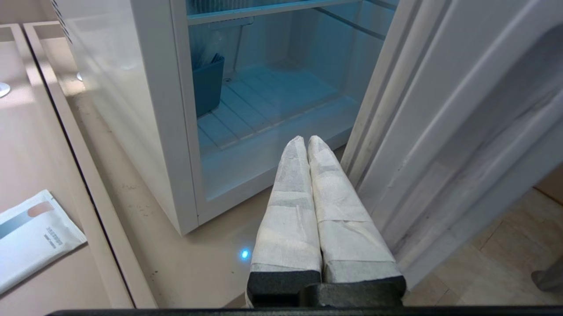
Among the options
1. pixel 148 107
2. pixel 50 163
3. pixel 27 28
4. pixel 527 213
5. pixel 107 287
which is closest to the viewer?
pixel 148 107

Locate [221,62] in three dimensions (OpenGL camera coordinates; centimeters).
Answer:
(-8.2, 13.3, -38.4)

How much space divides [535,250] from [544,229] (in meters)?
0.20

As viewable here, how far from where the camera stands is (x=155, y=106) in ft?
0.68

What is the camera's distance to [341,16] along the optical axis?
1.425ft

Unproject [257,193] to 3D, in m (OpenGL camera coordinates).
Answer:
(-0.035, -0.045, -0.403)

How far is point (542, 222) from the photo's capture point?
1687mm

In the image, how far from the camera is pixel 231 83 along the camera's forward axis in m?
0.49

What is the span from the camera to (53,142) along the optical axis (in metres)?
0.41

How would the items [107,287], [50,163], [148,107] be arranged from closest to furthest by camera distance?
[148,107] < [107,287] < [50,163]

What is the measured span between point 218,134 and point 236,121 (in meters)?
0.04

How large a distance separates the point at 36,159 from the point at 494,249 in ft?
6.23

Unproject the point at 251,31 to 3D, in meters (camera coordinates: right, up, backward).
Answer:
(-0.054, 0.225, -0.497)

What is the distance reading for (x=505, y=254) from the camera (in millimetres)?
1502

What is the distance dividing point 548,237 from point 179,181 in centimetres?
213.7

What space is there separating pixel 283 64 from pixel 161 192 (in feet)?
1.19

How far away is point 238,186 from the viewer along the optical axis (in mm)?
351

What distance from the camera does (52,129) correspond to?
0.43 meters

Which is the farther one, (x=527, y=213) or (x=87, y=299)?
(x=527, y=213)

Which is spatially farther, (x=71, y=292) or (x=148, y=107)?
(x=71, y=292)

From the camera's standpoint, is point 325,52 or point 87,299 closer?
point 87,299

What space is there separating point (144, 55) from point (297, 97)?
33.7 centimetres

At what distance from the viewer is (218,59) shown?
38.4cm
